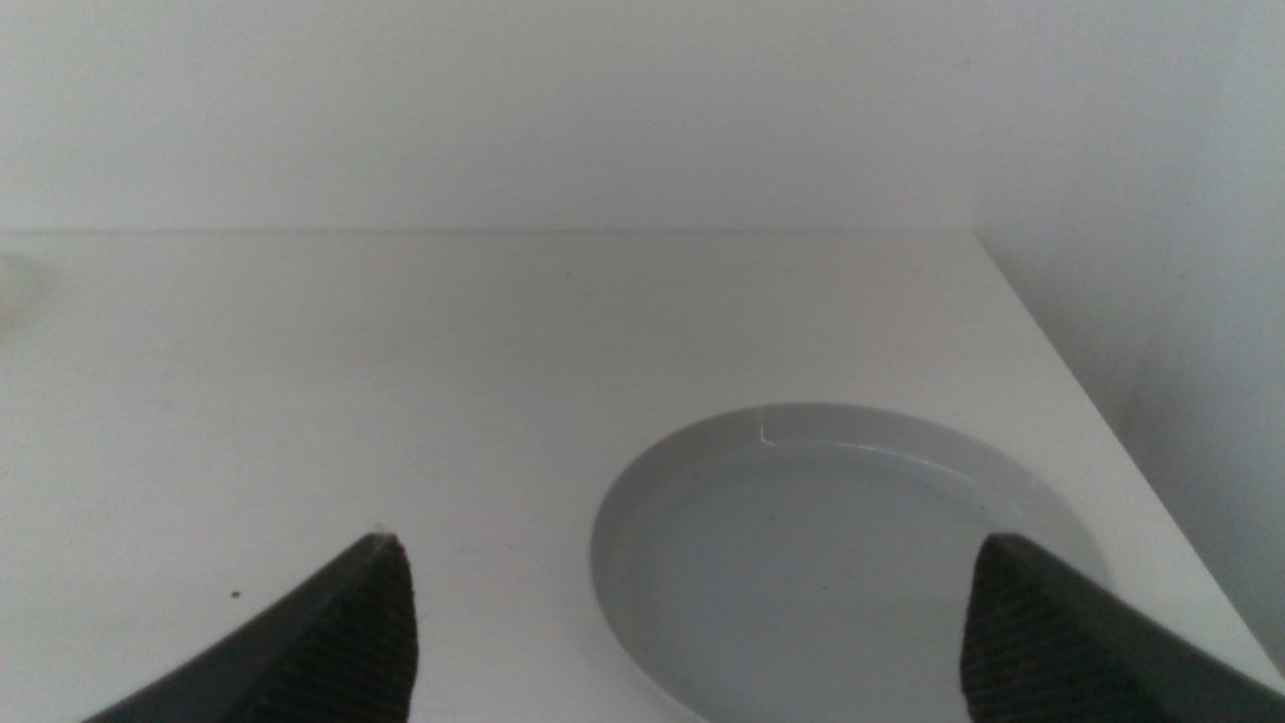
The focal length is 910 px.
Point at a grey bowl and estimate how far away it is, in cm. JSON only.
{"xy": [854, 553], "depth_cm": 35.3}
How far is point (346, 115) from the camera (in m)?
0.590
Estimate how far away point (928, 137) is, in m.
0.592
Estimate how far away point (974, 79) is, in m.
0.573
